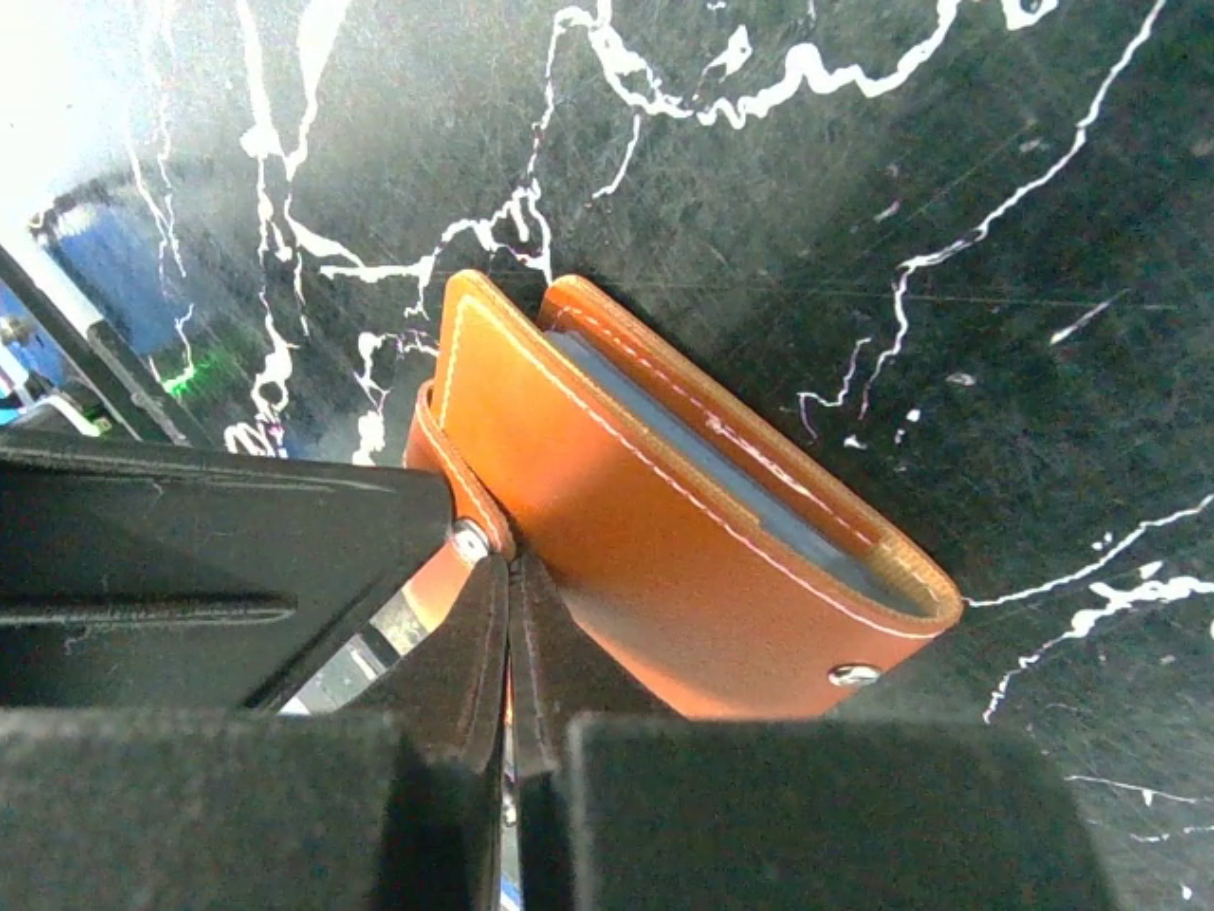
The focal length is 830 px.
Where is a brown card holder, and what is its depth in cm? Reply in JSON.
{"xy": [748, 627], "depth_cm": 11.7}
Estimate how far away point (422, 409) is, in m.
0.149
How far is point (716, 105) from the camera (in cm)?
9.2
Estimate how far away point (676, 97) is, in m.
0.095
